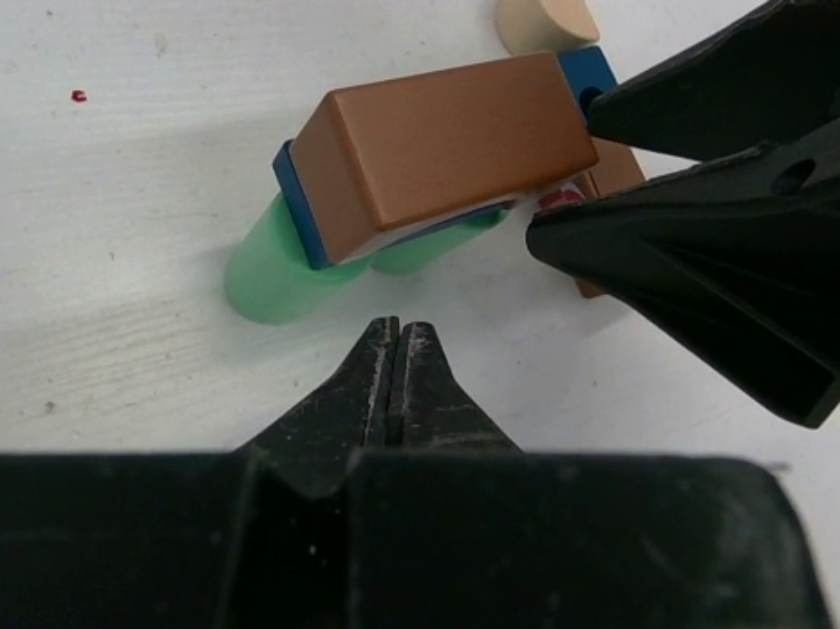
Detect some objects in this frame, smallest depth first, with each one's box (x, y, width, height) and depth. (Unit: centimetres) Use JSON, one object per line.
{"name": "brown wooden block", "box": [291, 52, 307, 210], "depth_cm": 13.6}
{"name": "blue block", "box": [273, 141, 59, 128], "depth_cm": 16.6}
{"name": "green cylinder", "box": [224, 195, 146, 130], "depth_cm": 19.0}
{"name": "green cylinder", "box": [372, 210, 136, 65], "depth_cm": 22.9}

